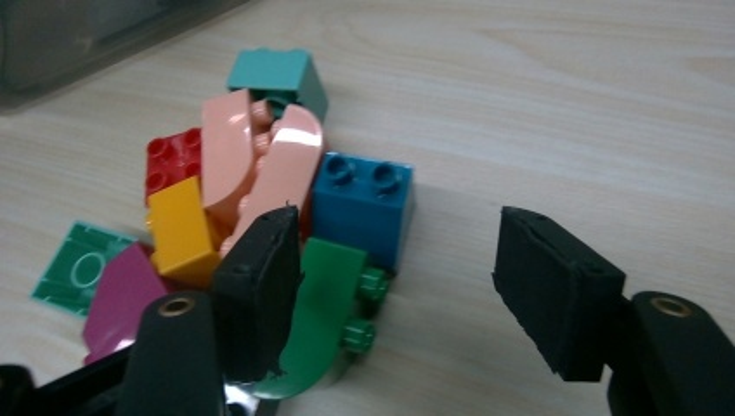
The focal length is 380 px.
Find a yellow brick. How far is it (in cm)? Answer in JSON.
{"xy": [181, 229], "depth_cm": 12.8}
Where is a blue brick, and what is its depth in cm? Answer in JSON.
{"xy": [363, 208], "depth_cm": 12.3}
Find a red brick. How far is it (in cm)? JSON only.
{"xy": [174, 160], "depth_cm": 15.4}
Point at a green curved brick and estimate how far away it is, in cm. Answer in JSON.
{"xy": [321, 319], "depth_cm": 11.3}
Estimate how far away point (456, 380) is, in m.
0.126
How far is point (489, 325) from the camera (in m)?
0.131
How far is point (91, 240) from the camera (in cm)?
14.9
